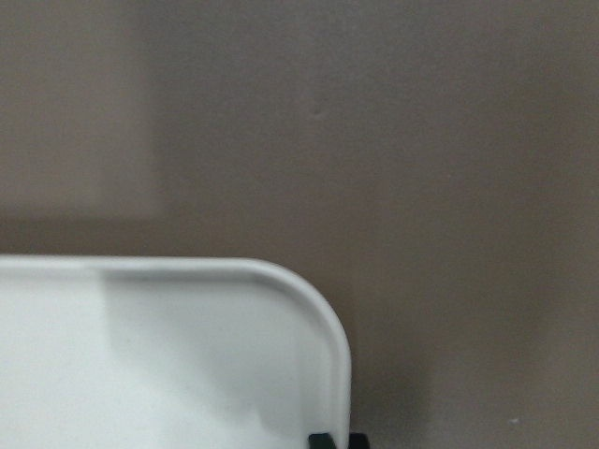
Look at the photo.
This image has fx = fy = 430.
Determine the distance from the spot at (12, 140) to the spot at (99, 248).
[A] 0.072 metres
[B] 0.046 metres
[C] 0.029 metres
B
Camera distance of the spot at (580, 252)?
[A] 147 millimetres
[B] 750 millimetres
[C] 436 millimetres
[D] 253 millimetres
A
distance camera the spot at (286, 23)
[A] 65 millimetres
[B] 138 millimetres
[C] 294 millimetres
B
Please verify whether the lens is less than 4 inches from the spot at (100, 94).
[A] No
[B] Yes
A
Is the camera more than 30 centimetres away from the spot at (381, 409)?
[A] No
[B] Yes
A
